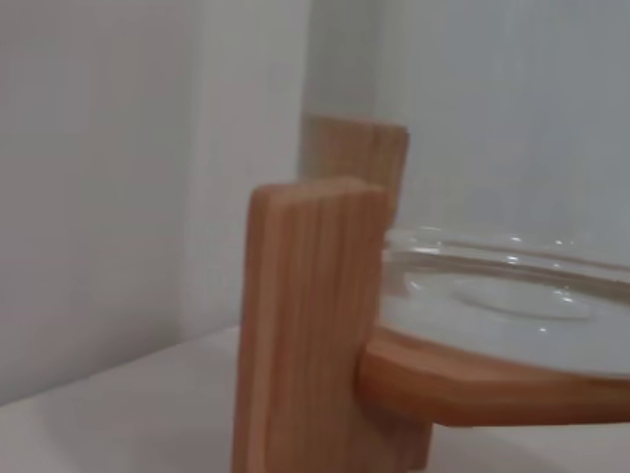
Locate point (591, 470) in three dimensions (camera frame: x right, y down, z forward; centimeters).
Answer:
(11.9, 10.1, 40.7)

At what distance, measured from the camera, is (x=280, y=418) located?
21.8 cm

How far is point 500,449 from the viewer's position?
416 mm

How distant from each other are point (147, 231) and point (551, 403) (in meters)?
0.284

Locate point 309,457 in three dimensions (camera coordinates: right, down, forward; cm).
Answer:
(-0.2, 5.5, 22.9)

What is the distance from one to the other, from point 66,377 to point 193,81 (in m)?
0.162

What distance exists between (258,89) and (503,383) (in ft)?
1.029

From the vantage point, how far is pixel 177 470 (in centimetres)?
36.8

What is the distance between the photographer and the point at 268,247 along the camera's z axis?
0.672 ft

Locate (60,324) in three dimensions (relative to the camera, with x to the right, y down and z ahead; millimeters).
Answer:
(-123, 42, 437)

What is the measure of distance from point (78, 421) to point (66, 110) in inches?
5.46

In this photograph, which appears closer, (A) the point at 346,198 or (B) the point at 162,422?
(A) the point at 346,198

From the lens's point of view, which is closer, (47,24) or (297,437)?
(297,437)

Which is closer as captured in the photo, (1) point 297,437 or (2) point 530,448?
(1) point 297,437

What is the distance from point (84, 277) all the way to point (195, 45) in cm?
12.8

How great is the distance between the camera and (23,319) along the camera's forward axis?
419mm

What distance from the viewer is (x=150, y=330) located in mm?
485

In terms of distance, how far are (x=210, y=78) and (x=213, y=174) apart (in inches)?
2.08

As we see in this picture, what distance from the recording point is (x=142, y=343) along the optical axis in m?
0.484

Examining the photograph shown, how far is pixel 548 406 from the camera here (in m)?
0.221

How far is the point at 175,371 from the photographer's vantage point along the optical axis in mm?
455
